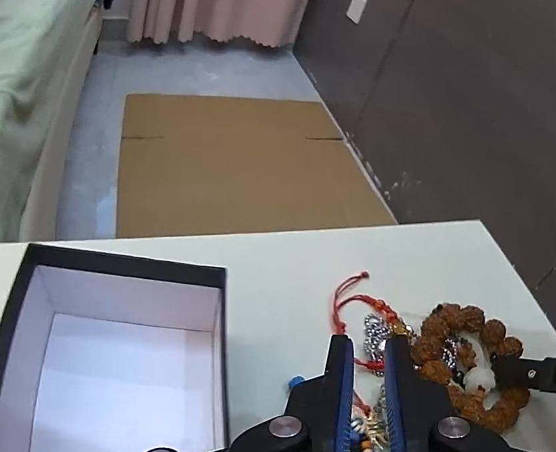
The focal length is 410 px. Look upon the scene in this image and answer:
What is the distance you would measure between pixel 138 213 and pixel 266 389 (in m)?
0.743

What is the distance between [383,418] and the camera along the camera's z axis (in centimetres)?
20.3

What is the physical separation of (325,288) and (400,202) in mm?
811

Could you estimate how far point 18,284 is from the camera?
0.537 feet

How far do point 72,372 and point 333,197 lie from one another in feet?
2.973

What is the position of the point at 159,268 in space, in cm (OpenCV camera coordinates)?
(-5.8, 1.9, 19.2)

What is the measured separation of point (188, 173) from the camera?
1002 mm

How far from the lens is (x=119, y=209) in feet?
2.874

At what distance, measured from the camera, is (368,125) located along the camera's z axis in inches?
45.34

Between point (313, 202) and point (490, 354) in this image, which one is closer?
point (490, 354)

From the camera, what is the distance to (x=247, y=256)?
0.278 meters

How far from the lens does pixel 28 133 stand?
0.475 meters

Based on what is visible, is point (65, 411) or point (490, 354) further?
point (490, 354)

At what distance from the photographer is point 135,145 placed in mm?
1036

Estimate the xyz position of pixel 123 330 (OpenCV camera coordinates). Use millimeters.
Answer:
(-89, 56, 216)

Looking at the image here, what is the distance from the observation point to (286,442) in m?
0.070

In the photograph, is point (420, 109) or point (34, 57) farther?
point (420, 109)

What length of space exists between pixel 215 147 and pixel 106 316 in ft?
3.043

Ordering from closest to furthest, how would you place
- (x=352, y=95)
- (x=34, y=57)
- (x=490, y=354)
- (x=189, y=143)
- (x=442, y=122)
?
(x=490, y=354) < (x=34, y=57) < (x=442, y=122) < (x=189, y=143) < (x=352, y=95)

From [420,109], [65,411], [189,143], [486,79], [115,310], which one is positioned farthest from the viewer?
[189,143]

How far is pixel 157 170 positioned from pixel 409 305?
32.93 inches

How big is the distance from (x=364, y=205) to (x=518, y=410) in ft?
2.859

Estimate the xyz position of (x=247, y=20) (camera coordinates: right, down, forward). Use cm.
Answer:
(-15.1, -80.3, 147.9)
